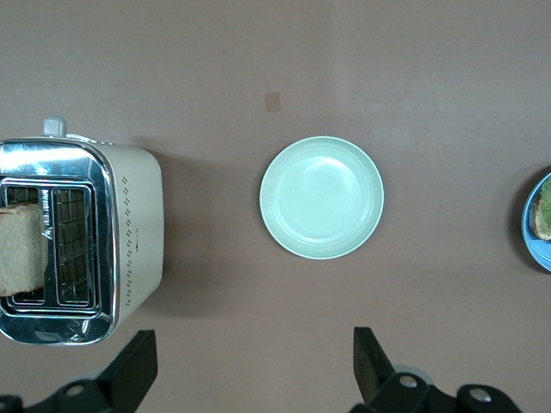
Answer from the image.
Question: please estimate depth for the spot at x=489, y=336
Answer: The spot at x=489, y=336 sits about 59.2 cm away.

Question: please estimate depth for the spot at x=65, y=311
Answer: The spot at x=65, y=311 sits about 39.4 cm away.

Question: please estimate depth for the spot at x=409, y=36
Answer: The spot at x=409, y=36 sits about 52.4 cm away.

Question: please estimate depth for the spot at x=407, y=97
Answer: The spot at x=407, y=97 sits about 53.7 cm away.

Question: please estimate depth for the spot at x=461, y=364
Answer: The spot at x=461, y=364 sits about 59.9 cm away.

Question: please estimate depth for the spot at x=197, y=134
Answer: The spot at x=197, y=134 sits about 54.3 cm away.

